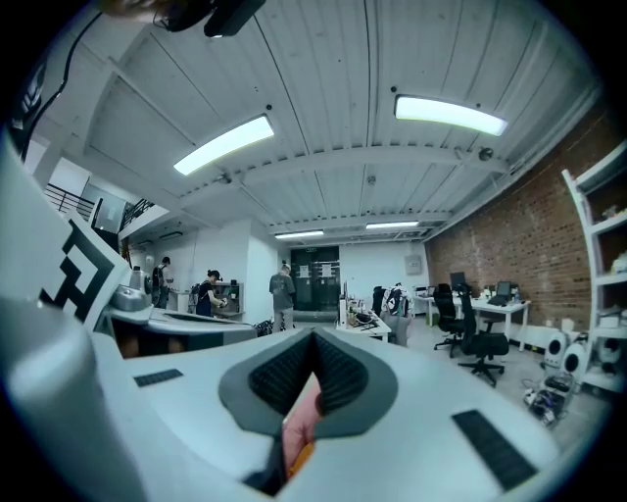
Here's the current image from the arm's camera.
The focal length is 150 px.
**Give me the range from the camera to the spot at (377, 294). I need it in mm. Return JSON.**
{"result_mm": 3340}

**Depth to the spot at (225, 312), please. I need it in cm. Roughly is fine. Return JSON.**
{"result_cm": 250}

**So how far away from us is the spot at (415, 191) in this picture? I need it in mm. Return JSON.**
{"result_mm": 2342}

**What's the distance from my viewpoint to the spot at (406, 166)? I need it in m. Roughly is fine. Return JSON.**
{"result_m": 1.76}

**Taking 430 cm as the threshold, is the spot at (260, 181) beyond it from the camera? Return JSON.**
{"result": false}

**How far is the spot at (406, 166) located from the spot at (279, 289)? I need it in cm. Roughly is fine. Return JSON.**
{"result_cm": 280}

